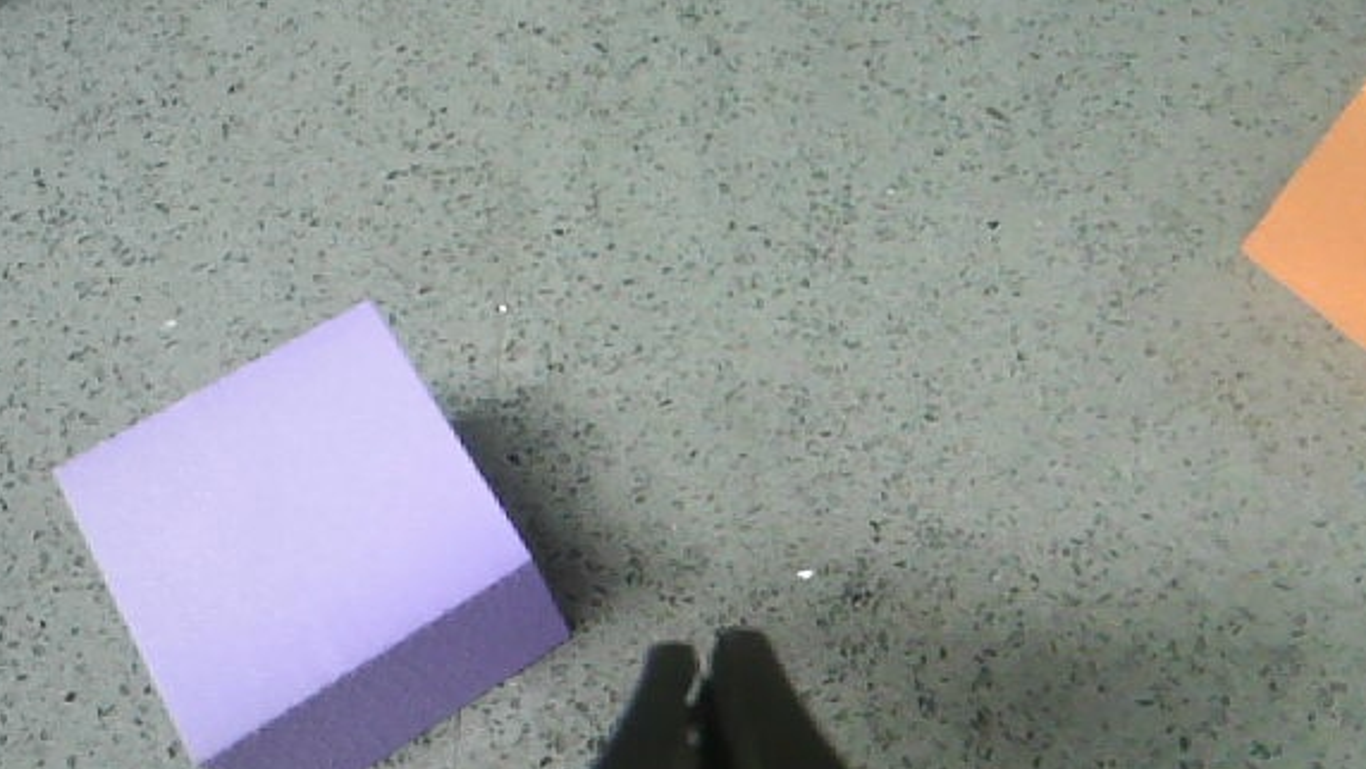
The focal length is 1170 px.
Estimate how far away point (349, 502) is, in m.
0.20
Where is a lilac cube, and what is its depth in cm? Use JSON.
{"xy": [299, 543], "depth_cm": 19.8}
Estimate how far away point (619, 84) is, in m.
0.31
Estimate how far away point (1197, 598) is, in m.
0.26
